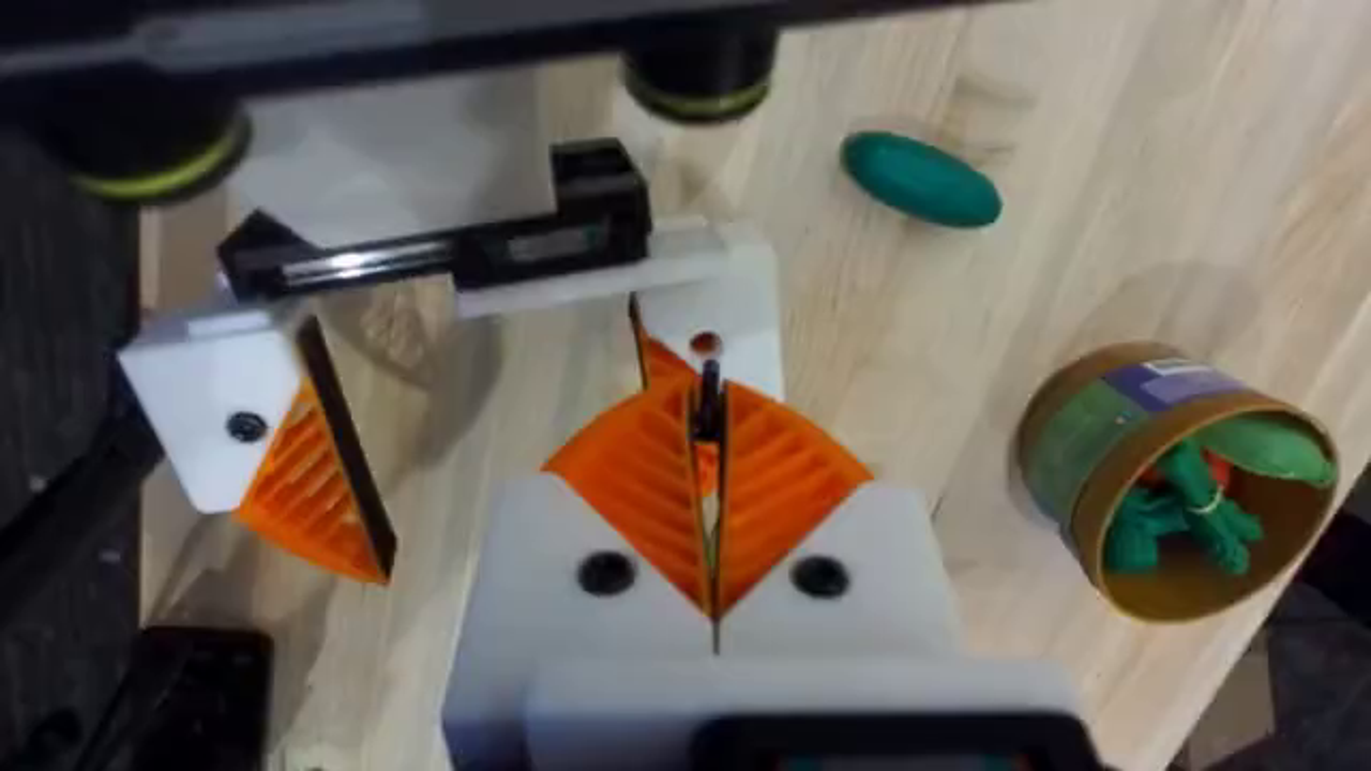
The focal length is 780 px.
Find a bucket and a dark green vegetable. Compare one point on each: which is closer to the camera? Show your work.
Bucket: pixel (1168, 482), depth ≈ 44.4 cm
Dark green vegetable: pixel (922, 176), depth ≈ 38.1 cm
Compare the depths: 38.1 < 44.4
Closer: dark green vegetable
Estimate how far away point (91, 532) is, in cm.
29.9
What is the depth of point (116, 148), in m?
0.078
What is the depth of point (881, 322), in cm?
44.0
